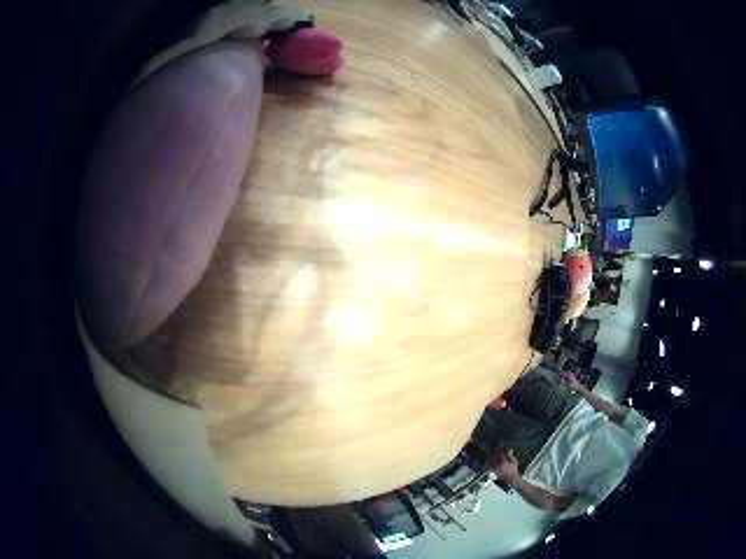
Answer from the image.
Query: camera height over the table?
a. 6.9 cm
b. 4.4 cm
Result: a.
